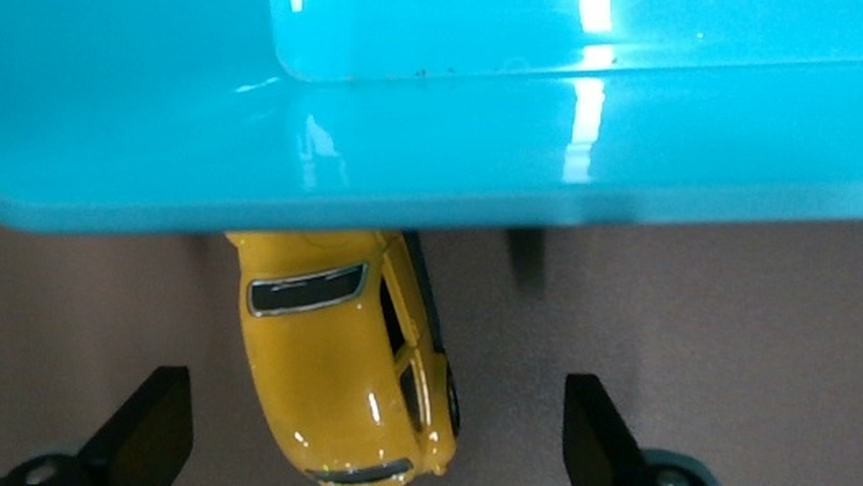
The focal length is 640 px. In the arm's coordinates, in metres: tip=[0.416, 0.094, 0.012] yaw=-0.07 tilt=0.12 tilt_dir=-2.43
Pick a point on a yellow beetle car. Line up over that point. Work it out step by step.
Yellow beetle car: pixel (350, 366)
Spot straight below the gripper: (378, 408)
Error right in the picture ≈ -0.007 m
Error up in the picture ≈ 0.013 m
Picture right, in the arm's axes = (cos(yaw), sin(yaw)) = (cos(-0.07), sin(-0.07)) = (0.998, -0.070)
Picture up, in the arm's axes = (-sin(yaw), cos(yaw)) = (0.070, 0.998)
Move = error right × picture right + error up × picture up = -0.007 × (0.998, -0.070) + 0.013 × (0.070, 0.998) = (-0.006, 0.013) m
Goal = tip + move = (0.416, 0.094) + (-0.006, 0.013) = (0.410, 0.107) m
Distance to move = √((-0.006)² + 0.013²) = 0.014 m
Lined up before the move (within 0.02 m)? 0.014 < 0.02, so yes
